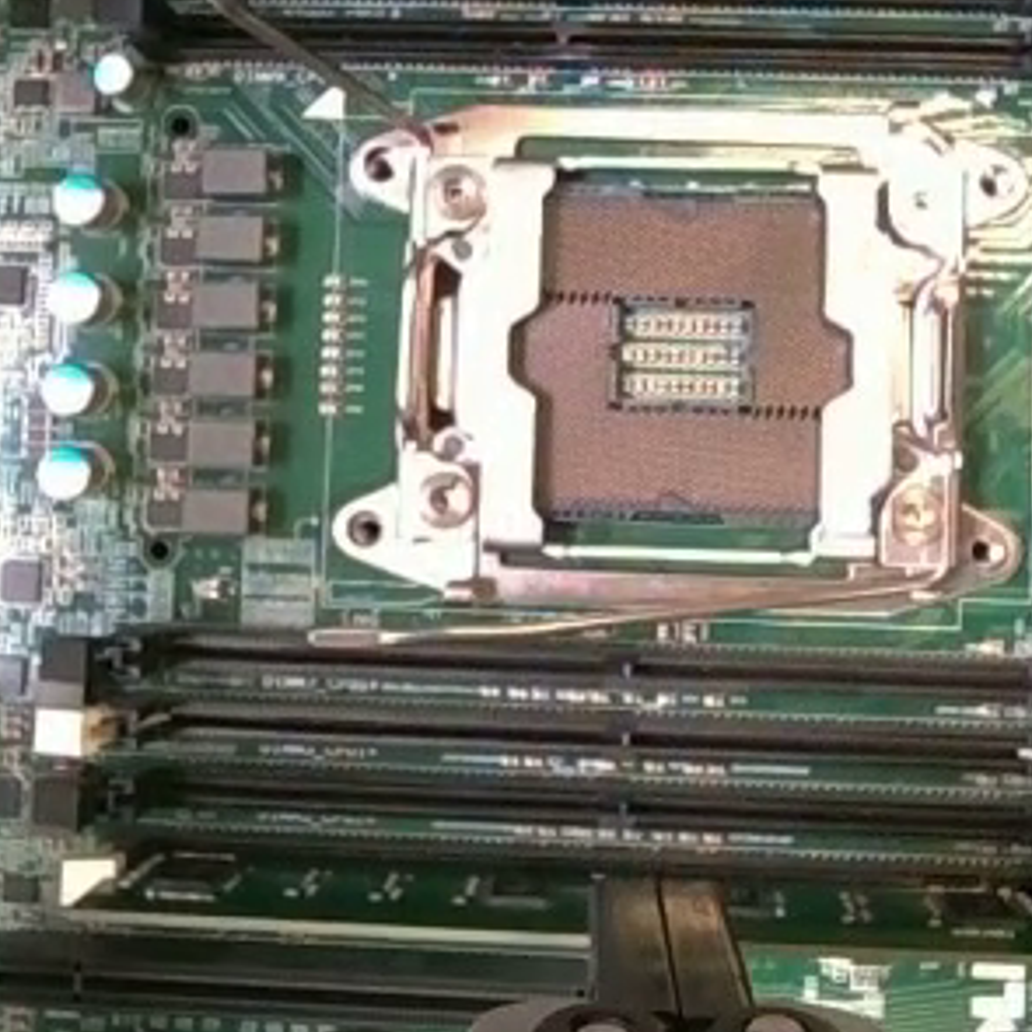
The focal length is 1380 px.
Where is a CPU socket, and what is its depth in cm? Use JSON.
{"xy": [683, 316], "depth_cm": 20.9}
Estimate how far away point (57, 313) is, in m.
0.209
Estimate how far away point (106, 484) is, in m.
0.214
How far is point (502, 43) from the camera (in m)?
0.213
